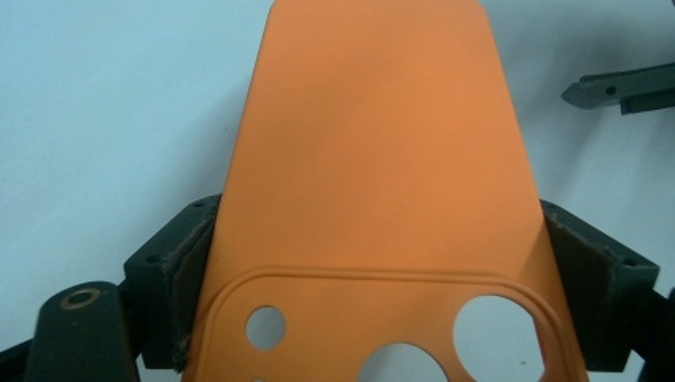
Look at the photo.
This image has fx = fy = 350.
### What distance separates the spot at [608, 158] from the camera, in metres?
0.19 m

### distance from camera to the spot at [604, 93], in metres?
0.12 m

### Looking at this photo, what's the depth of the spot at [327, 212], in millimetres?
77 mm

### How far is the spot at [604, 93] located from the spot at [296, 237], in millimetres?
122 mm

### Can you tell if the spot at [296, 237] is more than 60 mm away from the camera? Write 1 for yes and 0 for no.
1

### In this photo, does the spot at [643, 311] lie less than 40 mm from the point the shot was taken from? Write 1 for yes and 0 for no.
0

